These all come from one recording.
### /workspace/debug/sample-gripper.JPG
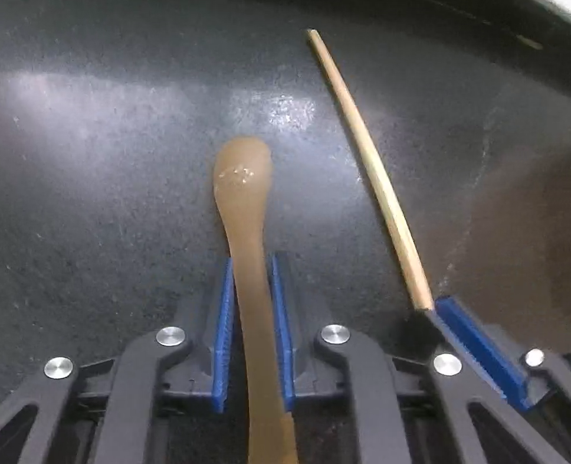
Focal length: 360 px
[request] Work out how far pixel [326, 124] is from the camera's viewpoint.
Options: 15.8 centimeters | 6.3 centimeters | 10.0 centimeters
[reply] 15.8 centimeters
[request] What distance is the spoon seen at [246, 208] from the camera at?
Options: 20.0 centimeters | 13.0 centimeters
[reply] 13.0 centimeters
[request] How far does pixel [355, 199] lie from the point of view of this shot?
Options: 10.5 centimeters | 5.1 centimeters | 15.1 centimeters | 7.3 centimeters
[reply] 15.1 centimeters
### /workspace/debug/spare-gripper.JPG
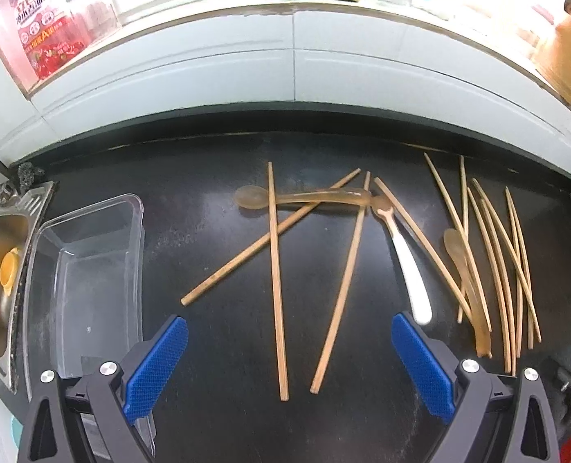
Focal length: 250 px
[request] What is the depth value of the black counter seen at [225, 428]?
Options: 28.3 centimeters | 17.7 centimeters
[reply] 17.7 centimeters
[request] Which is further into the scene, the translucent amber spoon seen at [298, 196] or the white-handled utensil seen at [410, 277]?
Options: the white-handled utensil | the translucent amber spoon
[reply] the translucent amber spoon
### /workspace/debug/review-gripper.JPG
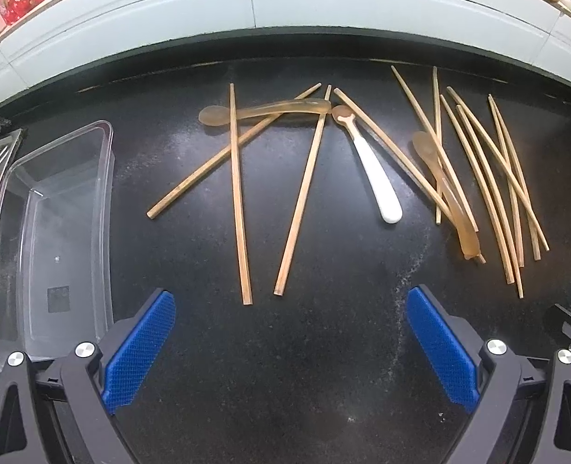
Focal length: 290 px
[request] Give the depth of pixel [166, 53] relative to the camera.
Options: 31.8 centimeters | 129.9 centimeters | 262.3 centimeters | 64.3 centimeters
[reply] 31.8 centimeters
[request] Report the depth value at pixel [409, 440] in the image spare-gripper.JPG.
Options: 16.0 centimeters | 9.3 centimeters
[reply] 16.0 centimeters
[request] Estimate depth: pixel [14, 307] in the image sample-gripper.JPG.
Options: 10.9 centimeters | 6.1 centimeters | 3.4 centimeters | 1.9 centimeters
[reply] 10.9 centimeters
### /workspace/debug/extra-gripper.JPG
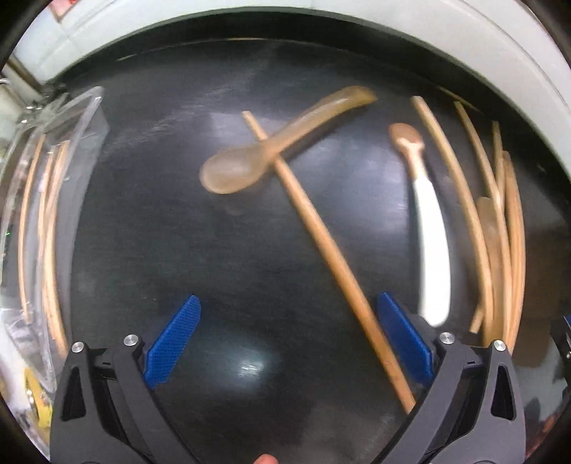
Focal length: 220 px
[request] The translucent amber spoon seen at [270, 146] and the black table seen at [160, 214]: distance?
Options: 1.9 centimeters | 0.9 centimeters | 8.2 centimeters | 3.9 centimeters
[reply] 8.2 centimeters
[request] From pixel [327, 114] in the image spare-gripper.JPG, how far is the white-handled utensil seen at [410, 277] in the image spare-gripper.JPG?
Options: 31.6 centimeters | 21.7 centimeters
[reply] 21.7 centimeters
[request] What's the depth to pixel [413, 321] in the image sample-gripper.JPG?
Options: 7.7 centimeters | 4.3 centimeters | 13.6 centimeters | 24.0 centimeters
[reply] 13.6 centimeters
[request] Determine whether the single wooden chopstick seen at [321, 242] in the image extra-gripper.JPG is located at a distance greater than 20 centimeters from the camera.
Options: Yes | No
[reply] No
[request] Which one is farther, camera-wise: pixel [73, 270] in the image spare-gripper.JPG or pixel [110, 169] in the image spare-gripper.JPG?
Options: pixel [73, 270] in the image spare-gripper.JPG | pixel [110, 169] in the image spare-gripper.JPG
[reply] pixel [110, 169] in the image spare-gripper.JPG
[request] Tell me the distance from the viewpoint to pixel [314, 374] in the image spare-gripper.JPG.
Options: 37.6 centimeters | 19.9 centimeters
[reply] 19.9 centimeters
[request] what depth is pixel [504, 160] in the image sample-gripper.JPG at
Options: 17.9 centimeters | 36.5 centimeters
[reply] 17.9 centimeters
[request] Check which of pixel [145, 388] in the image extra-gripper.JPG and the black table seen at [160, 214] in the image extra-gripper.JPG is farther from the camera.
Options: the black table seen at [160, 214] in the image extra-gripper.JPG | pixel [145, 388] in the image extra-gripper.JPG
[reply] the black table seen at [160, 214] in the image extra-gripper.JPG
